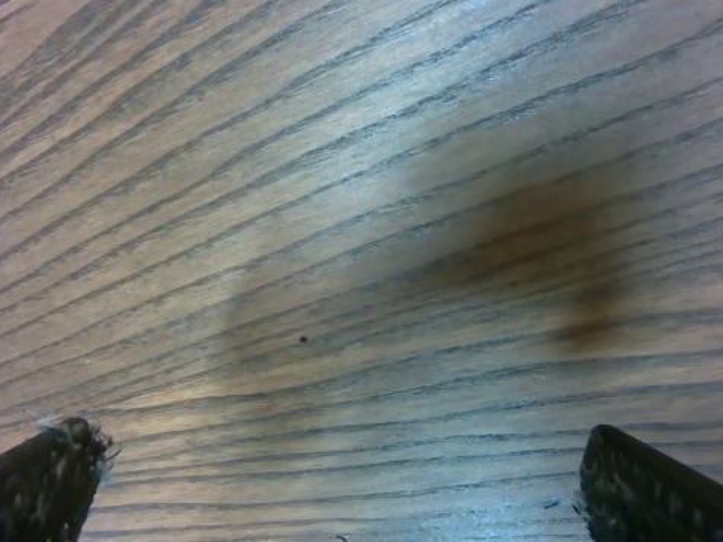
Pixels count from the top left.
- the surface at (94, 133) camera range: 14 cm.
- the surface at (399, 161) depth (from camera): 12 cm.
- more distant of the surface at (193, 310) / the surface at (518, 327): The surface at (193, 310).
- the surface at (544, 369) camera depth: 12 cm.
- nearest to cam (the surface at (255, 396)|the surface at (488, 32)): The surface at (488, 32).
